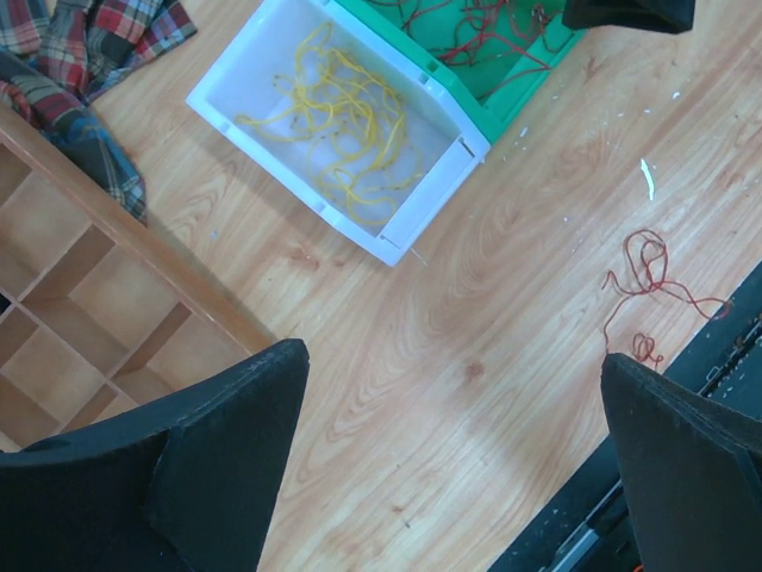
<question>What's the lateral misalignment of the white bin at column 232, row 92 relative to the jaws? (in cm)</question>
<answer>Left 16.7 cm</answer>
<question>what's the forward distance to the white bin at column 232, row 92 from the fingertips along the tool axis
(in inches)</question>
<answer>10.5 in</answer>
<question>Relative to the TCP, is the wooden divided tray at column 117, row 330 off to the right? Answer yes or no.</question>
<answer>No</answer>
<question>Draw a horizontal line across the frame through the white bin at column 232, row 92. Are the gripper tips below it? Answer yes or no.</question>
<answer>Yes</answer>
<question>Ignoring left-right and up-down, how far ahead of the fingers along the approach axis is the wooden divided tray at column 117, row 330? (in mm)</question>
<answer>158 mm</answer>
